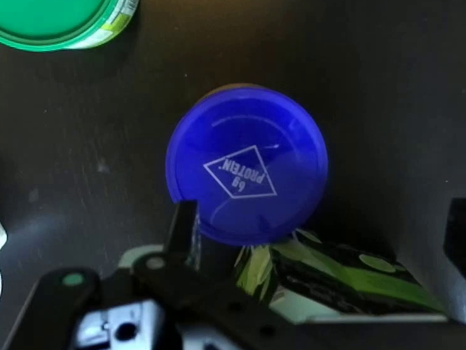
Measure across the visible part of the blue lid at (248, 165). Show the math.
Actual size ≈ 8.6 cm
Opposite edges: (194, 106), (301, 223)
Size in pixels = √((301 − 194)² + (223 − 106)²) = 159 px
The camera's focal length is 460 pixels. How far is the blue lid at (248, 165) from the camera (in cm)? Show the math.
Depth = focal length × actual size / size in pixels = 460 × 8.6 / 159 = 24.9 cm
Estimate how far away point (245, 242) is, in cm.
25.4
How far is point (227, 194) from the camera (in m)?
0.25
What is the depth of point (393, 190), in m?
0.32
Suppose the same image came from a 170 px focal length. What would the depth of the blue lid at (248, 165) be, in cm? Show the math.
Depth = focal length × actual size / size in pixels = 170 × 8.6 / 159 = 9.2 cm
